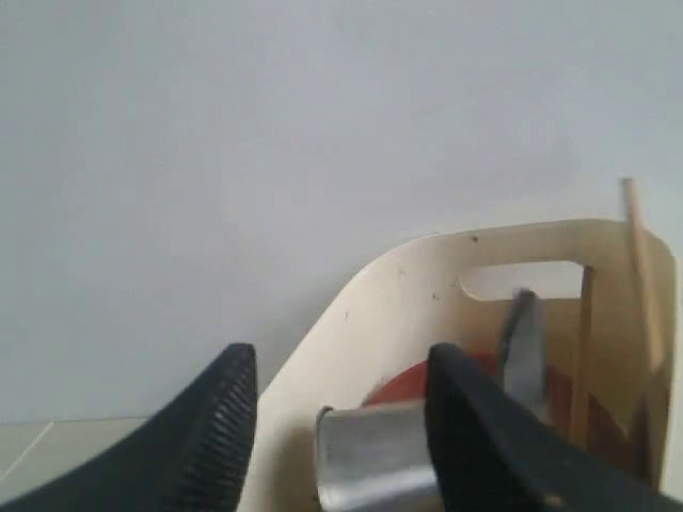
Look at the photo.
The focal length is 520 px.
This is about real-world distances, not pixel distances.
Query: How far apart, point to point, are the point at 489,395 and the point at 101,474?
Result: 6.2 cm.
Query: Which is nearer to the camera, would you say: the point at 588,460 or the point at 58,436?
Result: The point at 588,460.
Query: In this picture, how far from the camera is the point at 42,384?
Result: 63.6 cm.
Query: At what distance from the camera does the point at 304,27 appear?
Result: 28.9 cm.
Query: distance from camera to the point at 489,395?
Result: 9.2 cm.
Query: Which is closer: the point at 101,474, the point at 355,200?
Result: The point at 101,474.
